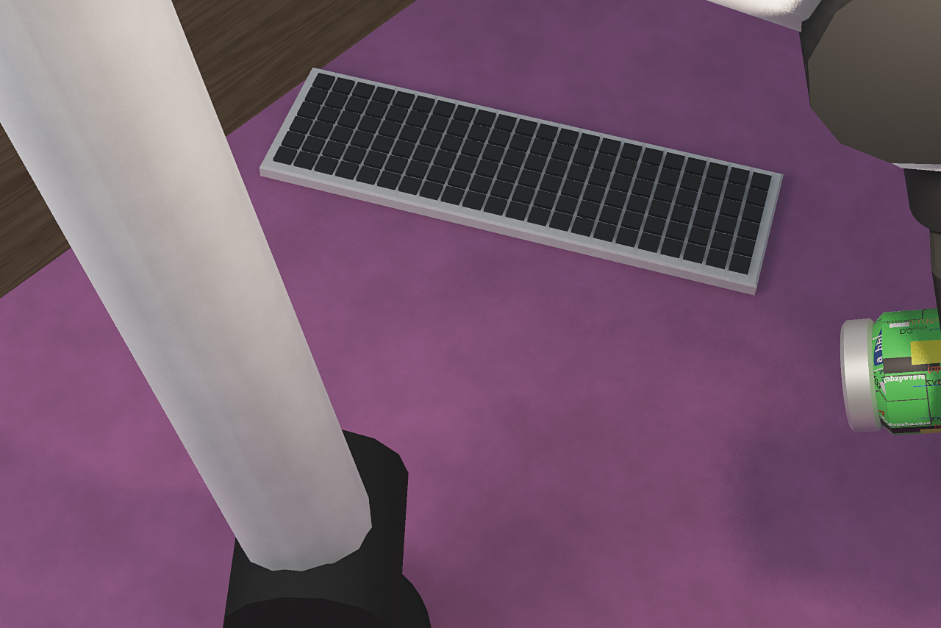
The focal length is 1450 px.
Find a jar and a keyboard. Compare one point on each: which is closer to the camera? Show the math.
Jar: pixel (892, 372), depth ~ 68.2 cm
Keyboard: pixel (528, 179), depth ~ 124.0 cm
Compare the depths: 68.2 < 124.0
Closer to the camera: jar
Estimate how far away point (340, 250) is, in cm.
121.3
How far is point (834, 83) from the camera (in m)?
0.50
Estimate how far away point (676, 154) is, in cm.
125.9
